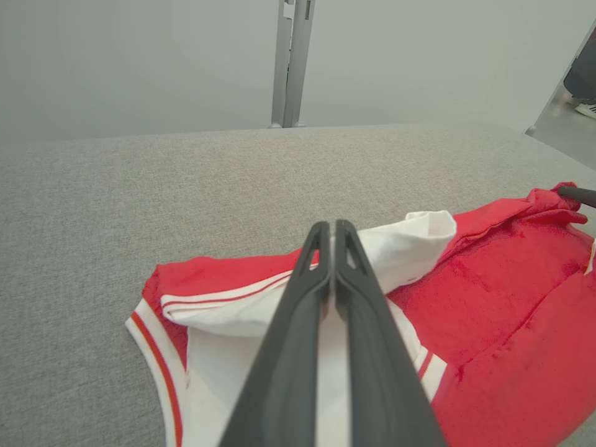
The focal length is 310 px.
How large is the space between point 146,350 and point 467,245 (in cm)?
25.6

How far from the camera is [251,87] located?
0.666 meters

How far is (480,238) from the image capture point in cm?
27.1

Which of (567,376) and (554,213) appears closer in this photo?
(567,376)

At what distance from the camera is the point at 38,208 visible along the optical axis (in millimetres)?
246

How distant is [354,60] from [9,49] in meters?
0.652

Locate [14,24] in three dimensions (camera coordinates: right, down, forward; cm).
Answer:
(-43.5, -30.5, 45.7)

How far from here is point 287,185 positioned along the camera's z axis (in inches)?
11.94

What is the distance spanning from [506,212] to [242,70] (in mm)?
568

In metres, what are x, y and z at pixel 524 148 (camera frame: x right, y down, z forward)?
(0.401, -0.133, 0.499)

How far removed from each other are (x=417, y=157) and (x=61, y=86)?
0.609m

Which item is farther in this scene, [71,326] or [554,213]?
[554,213]

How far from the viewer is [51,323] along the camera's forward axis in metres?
0.179

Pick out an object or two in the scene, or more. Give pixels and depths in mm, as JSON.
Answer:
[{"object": "garment", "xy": [511, 298], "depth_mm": 228}]

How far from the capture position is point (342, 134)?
0.436m

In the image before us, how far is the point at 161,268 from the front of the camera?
0.654 ft

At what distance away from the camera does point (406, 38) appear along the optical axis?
727 millimetres
